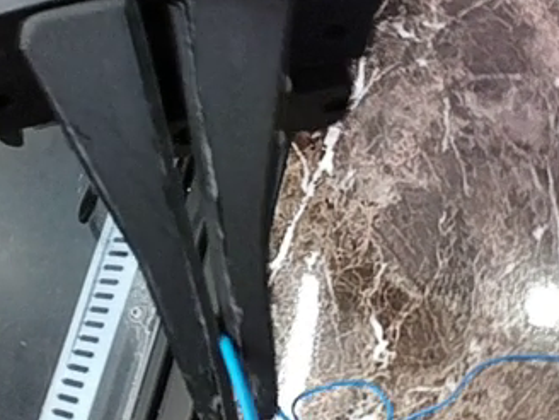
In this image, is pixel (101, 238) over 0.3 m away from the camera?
Yes.
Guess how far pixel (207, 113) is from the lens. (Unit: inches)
That's 3.7 in.
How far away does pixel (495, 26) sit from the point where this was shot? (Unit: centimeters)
Estimated at 42.5 cm.
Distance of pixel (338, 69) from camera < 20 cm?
Yes.
